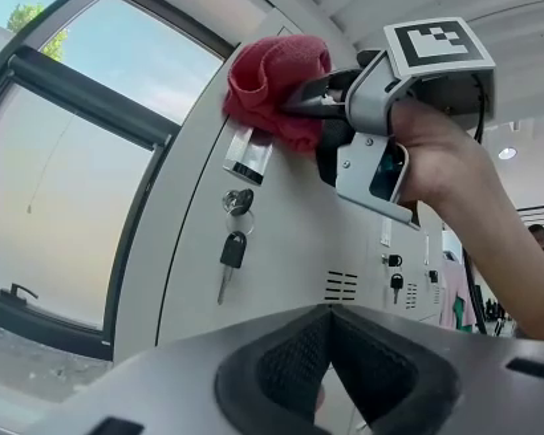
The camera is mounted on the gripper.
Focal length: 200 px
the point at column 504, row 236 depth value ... 84 mm
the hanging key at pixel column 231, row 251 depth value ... 149 mm
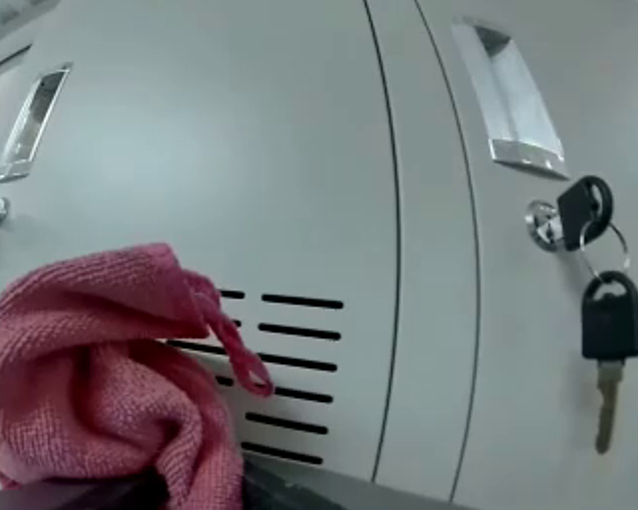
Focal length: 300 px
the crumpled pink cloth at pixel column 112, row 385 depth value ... 60 mm
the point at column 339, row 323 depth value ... 109 mm
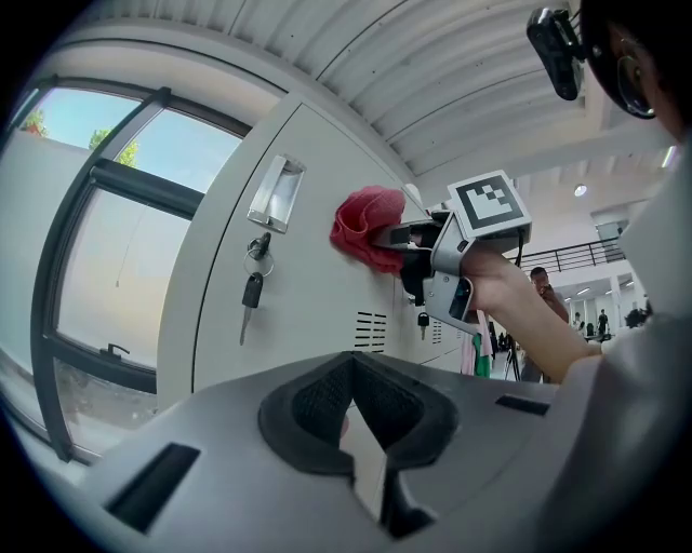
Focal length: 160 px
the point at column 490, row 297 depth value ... 136 mm
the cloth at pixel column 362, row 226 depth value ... 196 mm
